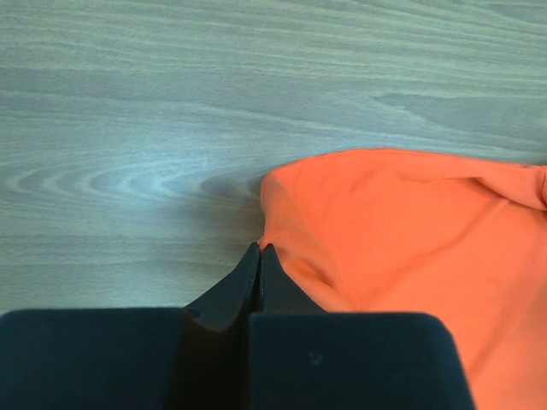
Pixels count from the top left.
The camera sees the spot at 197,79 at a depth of 248 millimeters.
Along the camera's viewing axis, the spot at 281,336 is 31 millimeters out.
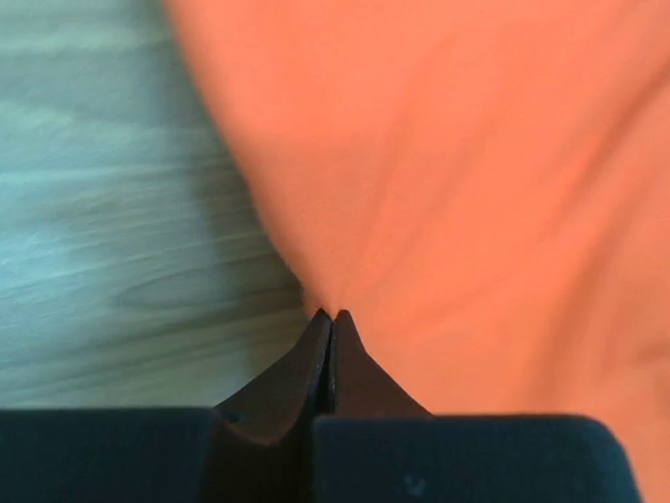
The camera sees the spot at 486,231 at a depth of 223 millimeters.
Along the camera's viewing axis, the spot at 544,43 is 228 millimeters out.
